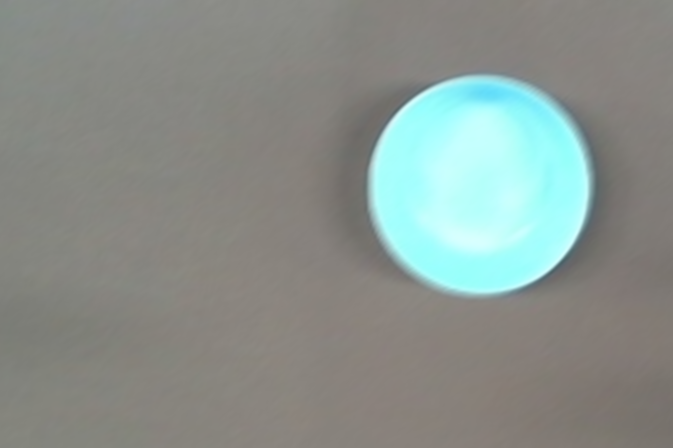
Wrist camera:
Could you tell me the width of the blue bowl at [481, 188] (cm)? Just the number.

12.3

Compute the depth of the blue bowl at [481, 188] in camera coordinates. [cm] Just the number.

52.5

